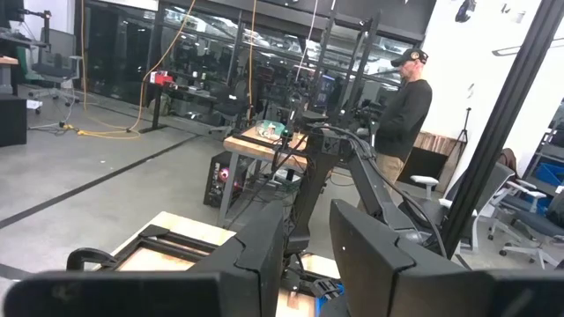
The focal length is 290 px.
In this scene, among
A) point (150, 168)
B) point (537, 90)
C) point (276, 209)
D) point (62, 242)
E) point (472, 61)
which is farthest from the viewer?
point (472, 61)

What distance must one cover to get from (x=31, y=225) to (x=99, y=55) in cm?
415.9

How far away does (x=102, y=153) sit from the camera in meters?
3.485

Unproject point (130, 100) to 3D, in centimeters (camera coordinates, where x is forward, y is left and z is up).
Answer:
(519.8, 280.3, 110.8)

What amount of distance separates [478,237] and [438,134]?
1829 millimetres

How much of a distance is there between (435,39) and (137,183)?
4712 mm

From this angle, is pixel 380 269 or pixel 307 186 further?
pixel 307 186

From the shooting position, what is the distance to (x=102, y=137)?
3994 millimetres

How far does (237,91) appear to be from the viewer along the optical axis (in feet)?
15.027

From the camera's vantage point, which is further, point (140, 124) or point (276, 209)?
point (140, 124)

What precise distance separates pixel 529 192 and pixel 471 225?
6.537ft

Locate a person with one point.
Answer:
(407, 106)

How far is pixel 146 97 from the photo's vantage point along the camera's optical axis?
516.4 cm

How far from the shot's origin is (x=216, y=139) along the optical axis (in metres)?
5.267

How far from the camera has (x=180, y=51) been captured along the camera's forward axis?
15.856 feet

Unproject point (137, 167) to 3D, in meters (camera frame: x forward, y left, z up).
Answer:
(3.345, 1.718, -0.077)

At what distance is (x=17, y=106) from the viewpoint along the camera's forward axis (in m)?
3.070

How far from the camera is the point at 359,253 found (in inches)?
3.01
